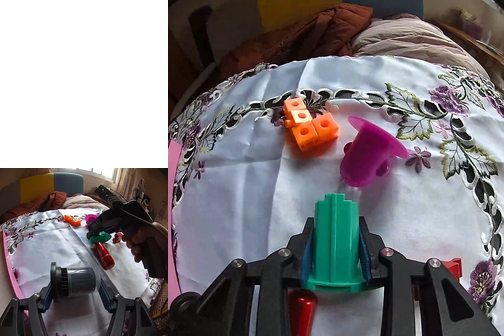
[request] Work out how far the red block @ (117, 238) is from the camera's viewpoint.
[reply] 23.2 centimeters.
[request] Is the glossy red cylinder @ (104, 256) in excess of 7 centimeters from the lens?
[reply] Yes.
[request] When you look at this photo, can you tell me which of the two, the black ribbed cylinder @ (78, 281) or the green tube @ (99, 238), is positioned farther away from the camera that took it?
[reply] The green tube.
